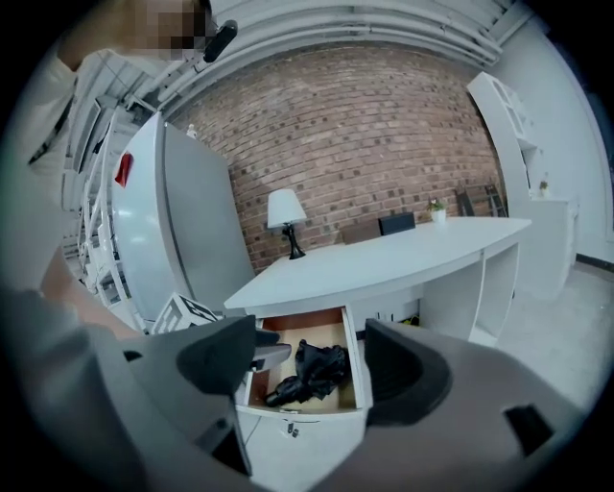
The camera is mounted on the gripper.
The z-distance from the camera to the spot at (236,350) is 2.5 inches.
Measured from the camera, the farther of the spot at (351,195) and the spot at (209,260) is the spot at (351,195).
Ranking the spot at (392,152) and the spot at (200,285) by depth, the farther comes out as the spot at (392,152).
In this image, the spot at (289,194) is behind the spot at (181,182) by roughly 10.1 inches.
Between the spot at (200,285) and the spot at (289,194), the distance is 22.4 inches.
